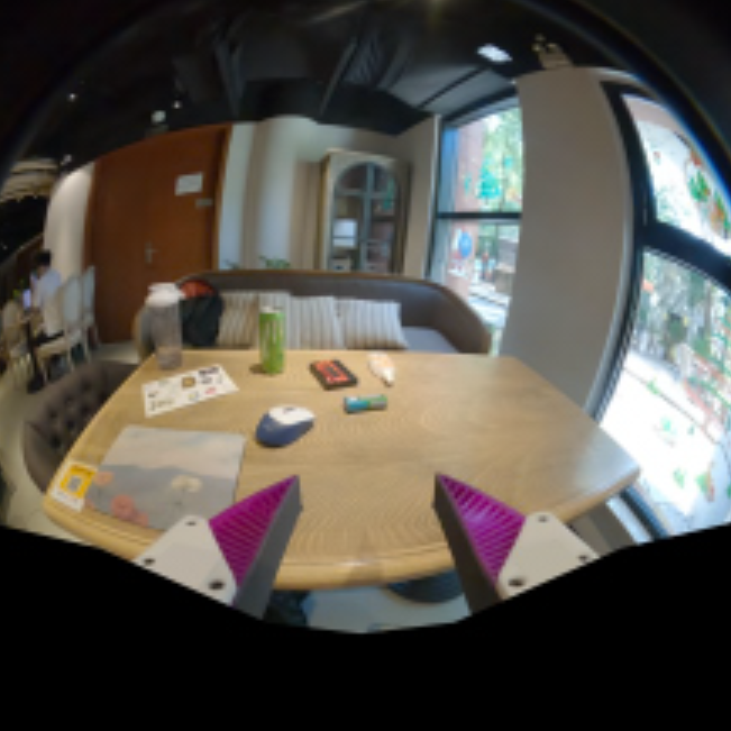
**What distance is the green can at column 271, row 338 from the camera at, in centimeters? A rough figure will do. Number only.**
63

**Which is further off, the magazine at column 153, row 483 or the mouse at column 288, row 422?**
mouse

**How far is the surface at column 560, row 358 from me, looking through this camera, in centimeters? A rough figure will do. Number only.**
116

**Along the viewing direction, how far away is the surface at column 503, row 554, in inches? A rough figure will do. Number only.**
3

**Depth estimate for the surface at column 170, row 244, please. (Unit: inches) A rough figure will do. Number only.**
98

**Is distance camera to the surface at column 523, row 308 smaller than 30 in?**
no

